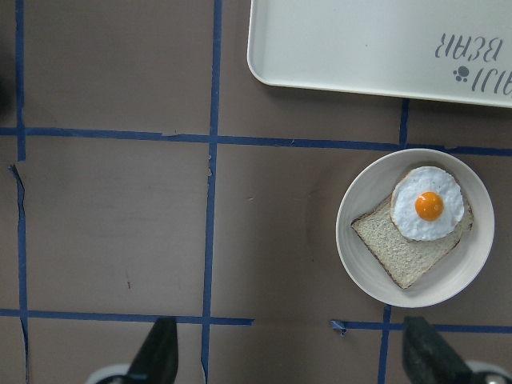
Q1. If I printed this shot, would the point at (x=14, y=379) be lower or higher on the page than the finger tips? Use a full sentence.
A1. The point at (x=14, y=379) is lower in the shot.

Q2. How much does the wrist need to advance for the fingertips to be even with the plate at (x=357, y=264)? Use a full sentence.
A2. The along-axis distance from the fingertips to the plate at (x=357, y=264) works out to 30.7 centimeters.

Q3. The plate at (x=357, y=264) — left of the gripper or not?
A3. No.

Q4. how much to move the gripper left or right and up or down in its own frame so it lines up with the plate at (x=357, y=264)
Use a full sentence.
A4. It's 11.4 centimeters to the right and 6.6 centimeters down in the gripper's frame.

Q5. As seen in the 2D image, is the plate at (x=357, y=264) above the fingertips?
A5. Yes.

